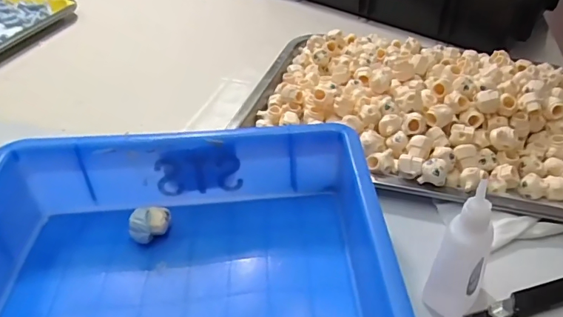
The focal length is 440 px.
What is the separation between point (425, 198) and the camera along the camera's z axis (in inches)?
13.63

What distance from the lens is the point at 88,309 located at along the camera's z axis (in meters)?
0.289

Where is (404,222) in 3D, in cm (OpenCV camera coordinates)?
(9.6, 5.0, 34.0)

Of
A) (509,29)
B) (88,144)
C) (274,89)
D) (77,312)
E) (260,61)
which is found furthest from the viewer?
(260,61)

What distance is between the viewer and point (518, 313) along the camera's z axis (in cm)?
26.9

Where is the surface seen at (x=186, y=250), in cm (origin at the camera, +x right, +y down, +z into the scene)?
(-6.5, 6.3, 32.4)

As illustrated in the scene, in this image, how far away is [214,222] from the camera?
0.343 m

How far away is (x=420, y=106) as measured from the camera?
378 millimetres

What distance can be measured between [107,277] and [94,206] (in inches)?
2.82

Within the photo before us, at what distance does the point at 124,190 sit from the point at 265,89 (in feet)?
0.594

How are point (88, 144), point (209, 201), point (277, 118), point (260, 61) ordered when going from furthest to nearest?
point (260, 61), point (277, 118), point (209, 201), point (88, 144)

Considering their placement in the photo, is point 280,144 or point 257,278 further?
point 280,144

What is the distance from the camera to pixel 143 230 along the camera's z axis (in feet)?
1.046

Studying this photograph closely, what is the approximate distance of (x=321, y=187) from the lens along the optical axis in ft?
1.175

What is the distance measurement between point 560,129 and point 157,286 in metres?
0.350

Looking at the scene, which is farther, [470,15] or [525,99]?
[470,15]

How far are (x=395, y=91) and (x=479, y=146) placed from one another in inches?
3.71

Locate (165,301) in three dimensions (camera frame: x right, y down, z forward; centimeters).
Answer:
(-7.0, 8.7, 28.9)

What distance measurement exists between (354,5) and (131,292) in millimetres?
522

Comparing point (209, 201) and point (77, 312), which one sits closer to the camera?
point (77, 312)

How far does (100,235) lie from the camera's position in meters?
0.344

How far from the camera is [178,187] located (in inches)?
13.81

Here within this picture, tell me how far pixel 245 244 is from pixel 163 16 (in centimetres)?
55.2
